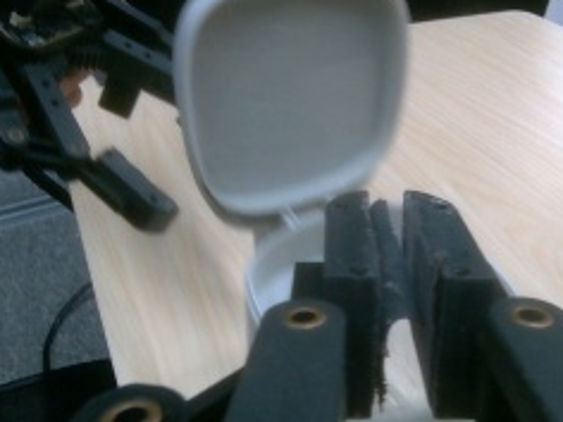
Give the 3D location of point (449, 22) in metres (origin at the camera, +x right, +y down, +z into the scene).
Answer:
(0.199, -0.222, 0.587)

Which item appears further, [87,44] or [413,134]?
[413,134]

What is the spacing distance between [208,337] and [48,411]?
0.198 metres

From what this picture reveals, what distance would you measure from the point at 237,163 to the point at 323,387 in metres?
0.135

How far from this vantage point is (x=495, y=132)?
40.8 cm

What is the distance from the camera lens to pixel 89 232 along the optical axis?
12.81 inches

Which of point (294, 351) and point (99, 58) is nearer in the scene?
point (294, 351)

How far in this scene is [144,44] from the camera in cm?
27.0

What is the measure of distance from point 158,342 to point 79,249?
99.7cm

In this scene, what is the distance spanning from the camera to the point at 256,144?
7.32 inches

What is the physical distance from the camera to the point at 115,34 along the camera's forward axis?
0.864 feet

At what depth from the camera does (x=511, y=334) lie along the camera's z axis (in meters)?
0.063

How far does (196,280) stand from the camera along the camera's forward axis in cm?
29.6

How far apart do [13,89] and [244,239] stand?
14.9 cm

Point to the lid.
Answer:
(292, 89)

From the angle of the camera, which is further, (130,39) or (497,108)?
(497,108)

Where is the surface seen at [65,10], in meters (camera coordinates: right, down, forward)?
(-0.098, -0.092, 0.246)

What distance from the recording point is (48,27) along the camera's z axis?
0.776 feet
